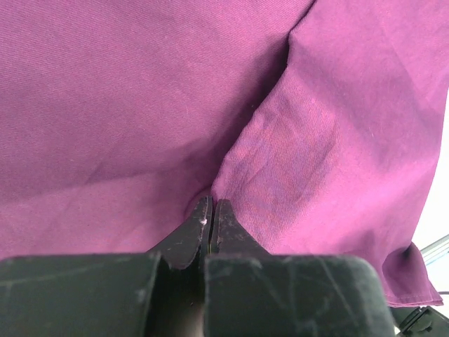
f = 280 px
In the left-right direction, the cloth located at [128, 97] is displaced from the claw by four centimetres to the left.
Projected onto the approach axis, the distance from the fingertips to the cloth located at [128, 97] comes to three centimetres.
